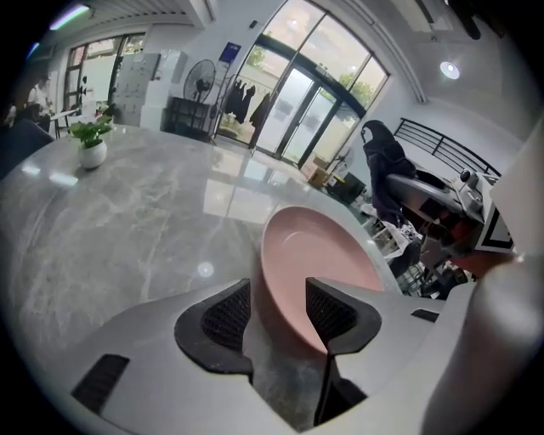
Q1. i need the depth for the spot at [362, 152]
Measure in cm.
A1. 353.5 centimetres.

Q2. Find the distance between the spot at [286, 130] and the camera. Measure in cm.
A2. 304.7 centimetres.

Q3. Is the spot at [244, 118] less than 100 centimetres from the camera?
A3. No.

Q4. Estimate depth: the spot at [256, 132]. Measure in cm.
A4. 289.4 centimetres.

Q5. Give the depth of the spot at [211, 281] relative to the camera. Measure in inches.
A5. 4.6 inches.

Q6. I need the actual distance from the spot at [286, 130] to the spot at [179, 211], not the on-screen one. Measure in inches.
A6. 146.2 inches.

